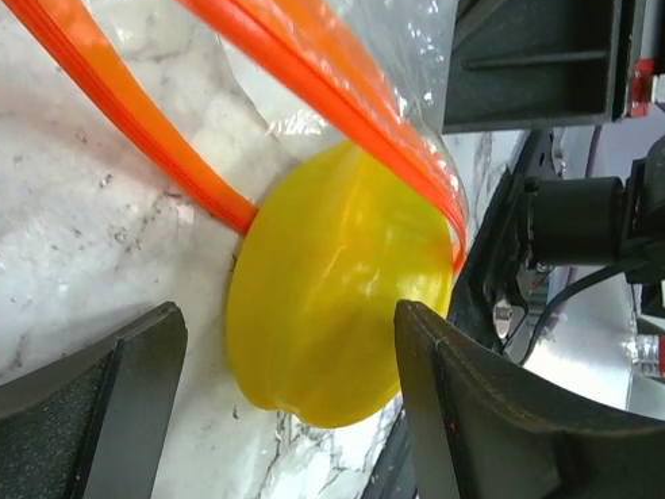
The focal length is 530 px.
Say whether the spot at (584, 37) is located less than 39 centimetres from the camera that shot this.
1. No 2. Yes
2. Yes
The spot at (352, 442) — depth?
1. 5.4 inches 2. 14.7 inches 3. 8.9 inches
3. 8.9 inches
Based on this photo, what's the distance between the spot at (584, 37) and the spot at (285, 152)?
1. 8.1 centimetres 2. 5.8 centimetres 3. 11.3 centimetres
3. 11.3 centimetres
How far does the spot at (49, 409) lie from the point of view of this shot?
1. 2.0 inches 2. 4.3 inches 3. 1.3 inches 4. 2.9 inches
4. 2.9 inches
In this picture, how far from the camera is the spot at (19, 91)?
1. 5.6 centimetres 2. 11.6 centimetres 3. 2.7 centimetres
2. 11.6 centimetres
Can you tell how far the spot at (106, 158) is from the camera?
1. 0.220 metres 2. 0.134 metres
2. 0.134 metres
